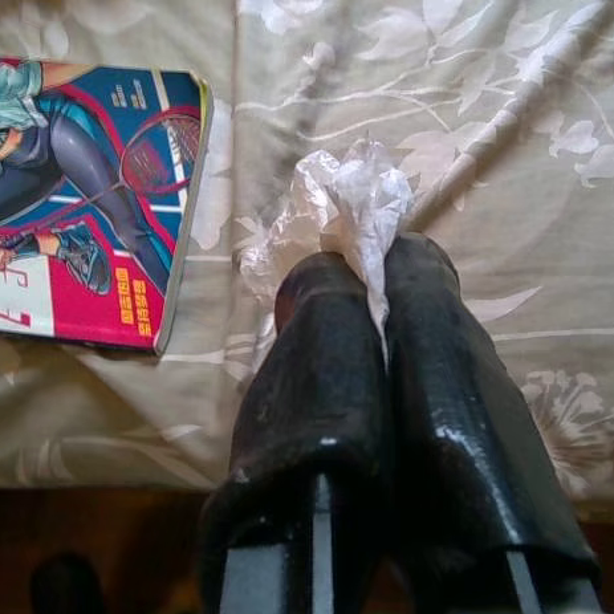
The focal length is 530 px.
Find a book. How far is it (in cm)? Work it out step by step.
Pixel: (60, 199)
Endpoints: (48, 337), (74, 66)
Size in pixels = √((74 - 48)² + (337 - 66)²) = 272 px
Actual size ≈ 13.0 cm
Distance = focal length × actual size / size in pixels = 530 × 13.0 / 272 = 25.3 cm
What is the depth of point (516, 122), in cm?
26.8
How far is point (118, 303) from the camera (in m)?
0.234
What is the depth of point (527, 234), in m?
0.259
